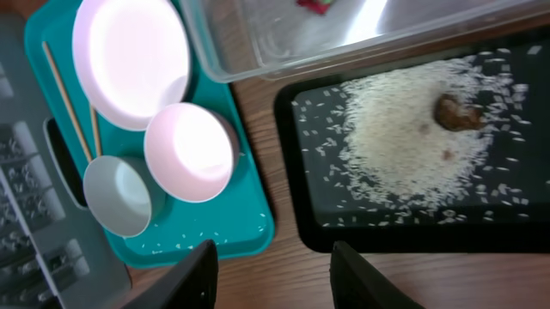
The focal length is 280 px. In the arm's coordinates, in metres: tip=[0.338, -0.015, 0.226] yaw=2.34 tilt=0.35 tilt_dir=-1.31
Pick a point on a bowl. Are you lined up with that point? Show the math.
Bowl: at (131, 45)
Going straight down, the gripper lands at: (338, 134)
Offset right in the image: about -0.270 m
Offset up in the image: about 0.100 m
Image right, in the arm's axes = (cos(yaw), sin(yaw)) = (cos(2.34), sin(2.34)) = (-0.696, 0.718)
Image up, in the arm's axes = (-sin(yaw), cos(yaw)) = (-0.718, -0.696)
Move = offset right * image right + offset up * image up = -0.270 * (-0.696, 0.718) + 0.100 * (-0.718, -0.696) = (0.116, -0.263) m
Goal = tip + move = (0.338, -0.015) + (0.116, -0.263) = (0.454, -0.278) m
Distance to move = sqrt(0.116^2 + (-0.263)^2) = 0.287 m
Lined up (within 0.02 m)? 0.287 >= 0.02, so no
